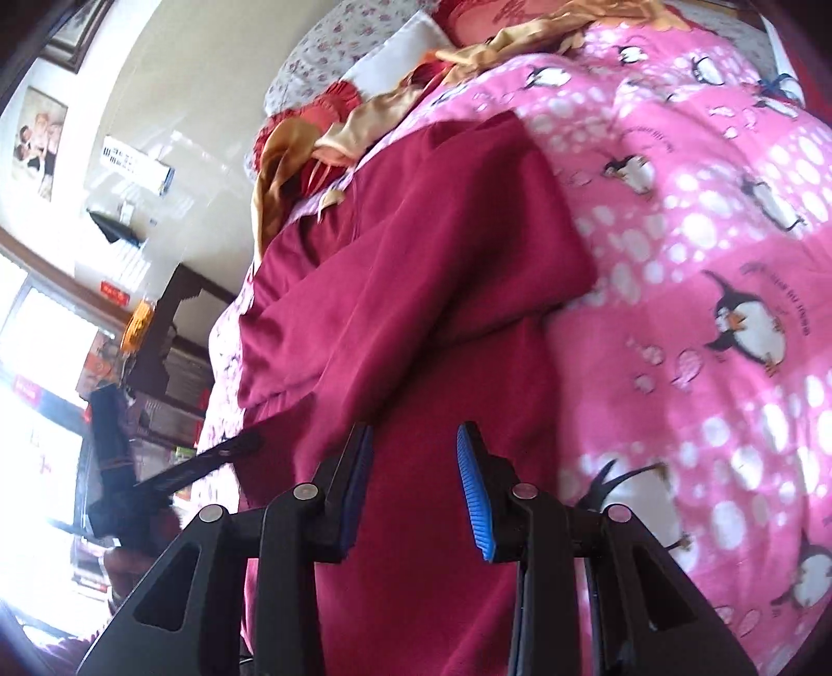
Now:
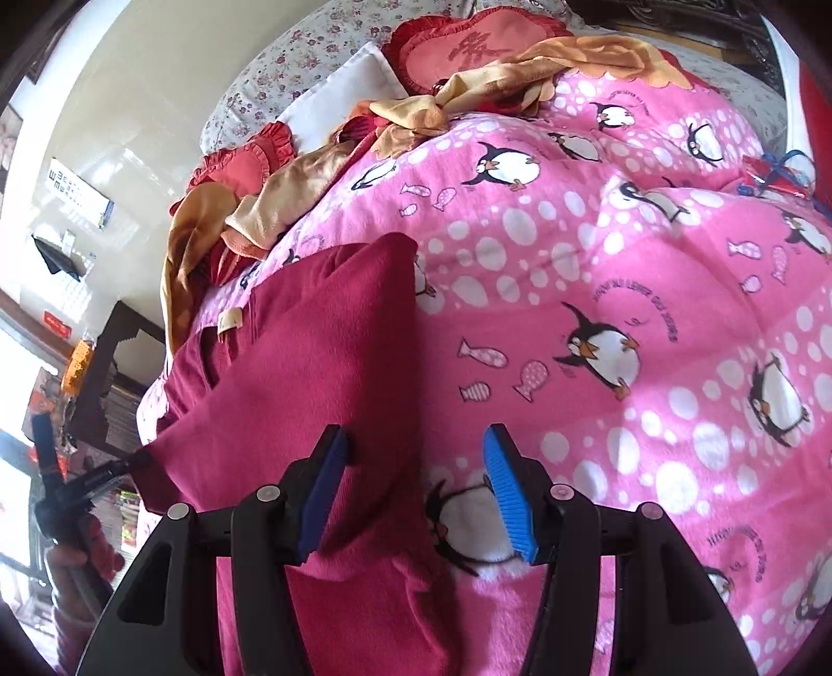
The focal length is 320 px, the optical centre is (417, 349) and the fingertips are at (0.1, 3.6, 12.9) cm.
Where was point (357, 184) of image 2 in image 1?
[436, 102]
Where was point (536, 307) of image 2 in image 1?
[579, 152]
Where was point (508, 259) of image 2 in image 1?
[556, 126]
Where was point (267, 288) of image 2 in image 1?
[372, 165]
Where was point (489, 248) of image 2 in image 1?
[542, 121]
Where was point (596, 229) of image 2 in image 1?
[613, 108]
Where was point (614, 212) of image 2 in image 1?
[623, 95]
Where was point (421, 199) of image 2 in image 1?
[489, 101]
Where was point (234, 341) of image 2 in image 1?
[335, 216]
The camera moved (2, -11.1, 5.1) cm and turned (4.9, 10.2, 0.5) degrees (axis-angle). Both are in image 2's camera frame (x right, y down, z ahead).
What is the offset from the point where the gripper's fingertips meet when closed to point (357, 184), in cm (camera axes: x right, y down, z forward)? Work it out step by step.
Match in image 1: (436, 102)
Lens distortion: too large to triangulate
Depth by eye ~ 26.2 cm
Right of the camera ~ -5.5 cm
Down from the camera ~ -15.1 cm
Offset = (right, down, depth) - fingertips = (-5.5, -15.1, 26.2) - (0.1, 3.6, 12.9) = (-5.6, -18.7, 13.3) cm
If I closed now, would that point be between the fingertips? no
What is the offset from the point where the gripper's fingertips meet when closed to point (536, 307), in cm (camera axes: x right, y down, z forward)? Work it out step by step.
Match in image 1: (579, 152)
Lens distortion: too large to triangulate
Depth by eye ~ 16.8 cm
Right of the camera ~ 6.6 cm
Down from the camera ~ -2.3 cm
Offset = (right, down, depth) - fingertips = (6.6, -2.3, 16.8) - (0.1, 3.6, 12.9) = (6.5, -5.9, 3.9) cm
If I closed now, would that point be between the fingertips? no
